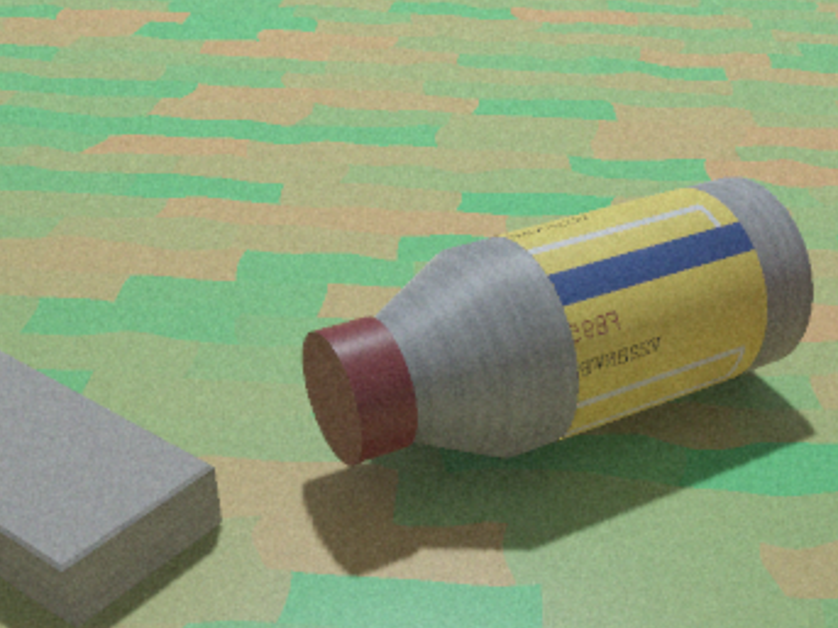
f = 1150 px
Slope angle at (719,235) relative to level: 29°
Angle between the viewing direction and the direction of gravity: 58°
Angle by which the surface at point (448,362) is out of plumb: 33°
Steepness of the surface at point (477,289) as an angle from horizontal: 31°
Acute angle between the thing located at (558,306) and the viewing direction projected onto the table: 62°
